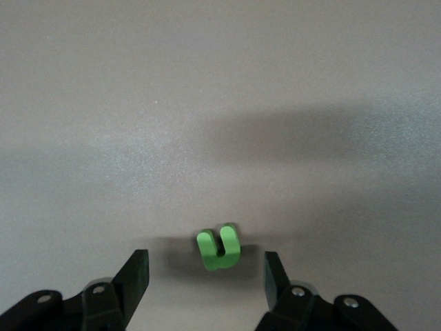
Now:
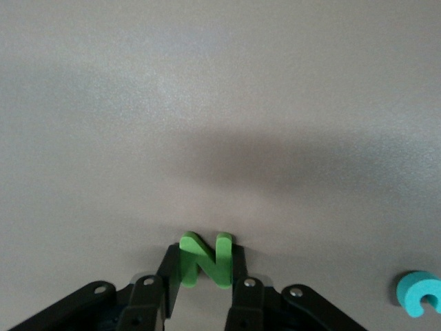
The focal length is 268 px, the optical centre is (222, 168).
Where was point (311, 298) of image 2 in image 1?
on the gripper
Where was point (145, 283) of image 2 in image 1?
on the gripper
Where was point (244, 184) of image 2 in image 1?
out of view
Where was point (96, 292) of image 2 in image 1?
on the gripper
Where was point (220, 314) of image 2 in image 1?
out of view
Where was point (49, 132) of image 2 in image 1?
out of view
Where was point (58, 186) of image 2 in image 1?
out of view
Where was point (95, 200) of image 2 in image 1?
out of view
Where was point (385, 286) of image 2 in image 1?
out of view
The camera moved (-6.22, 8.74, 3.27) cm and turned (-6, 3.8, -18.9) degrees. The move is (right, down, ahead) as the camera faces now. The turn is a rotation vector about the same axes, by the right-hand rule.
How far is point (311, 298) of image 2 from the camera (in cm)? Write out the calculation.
Same point in image 1: it moves with the camera, so can't triangulate
Depth ≈ 10.6 cm
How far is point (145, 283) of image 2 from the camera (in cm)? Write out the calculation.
Same point in image 1: it moves with the camera, so can't triangulate
Depth ≈ 11.9 cm
